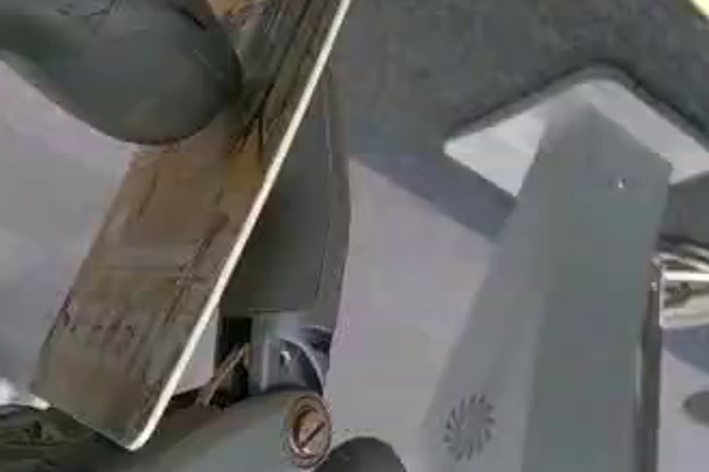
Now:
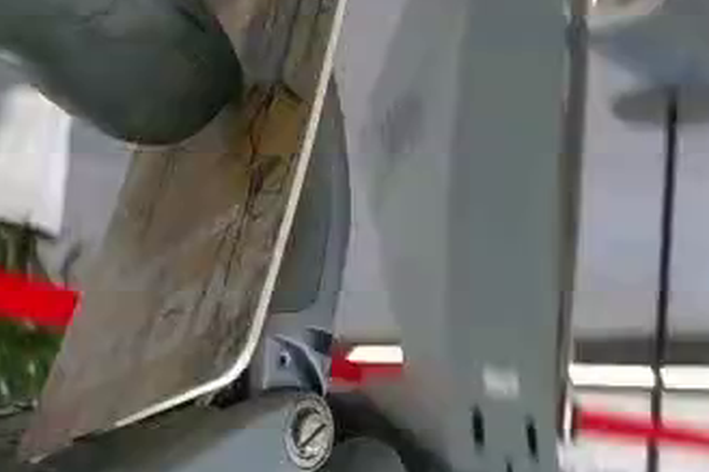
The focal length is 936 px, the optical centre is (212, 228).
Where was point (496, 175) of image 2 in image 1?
out of view
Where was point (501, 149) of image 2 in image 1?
[575, 464]
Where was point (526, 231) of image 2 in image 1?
out of view
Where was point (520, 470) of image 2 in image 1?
out of view
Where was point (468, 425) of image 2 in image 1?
out of view
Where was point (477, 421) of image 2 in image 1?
out of view
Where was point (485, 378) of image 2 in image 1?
out of view
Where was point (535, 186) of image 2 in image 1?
out of view
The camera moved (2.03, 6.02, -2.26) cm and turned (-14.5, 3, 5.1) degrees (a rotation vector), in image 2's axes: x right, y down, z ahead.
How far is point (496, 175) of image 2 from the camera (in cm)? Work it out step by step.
Same point in image 1: out of view, so can't triangulate
Estimated depth ≈ 126.6 cm
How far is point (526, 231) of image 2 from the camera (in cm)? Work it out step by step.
Same point in image 1: out of view, so can't triangulate
Estimated depth ≈ 128.1 cm
